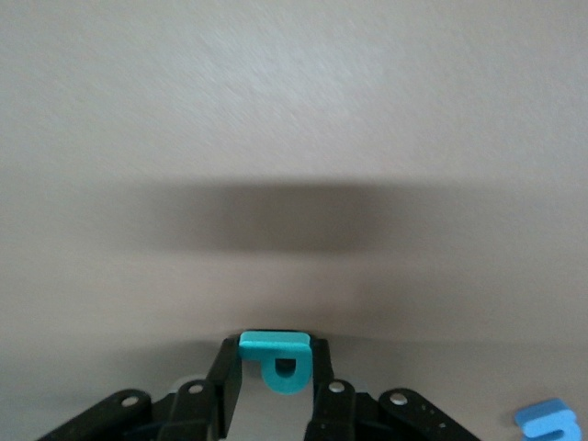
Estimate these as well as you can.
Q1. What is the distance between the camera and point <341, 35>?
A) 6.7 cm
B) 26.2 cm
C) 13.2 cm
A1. C

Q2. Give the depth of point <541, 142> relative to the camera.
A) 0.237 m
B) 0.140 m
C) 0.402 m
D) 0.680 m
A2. B

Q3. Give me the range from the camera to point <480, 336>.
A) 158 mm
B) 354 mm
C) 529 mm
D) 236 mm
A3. A

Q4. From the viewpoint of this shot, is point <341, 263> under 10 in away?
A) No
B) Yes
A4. B

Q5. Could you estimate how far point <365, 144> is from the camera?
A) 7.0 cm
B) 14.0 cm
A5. B

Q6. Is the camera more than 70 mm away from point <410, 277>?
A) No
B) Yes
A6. B

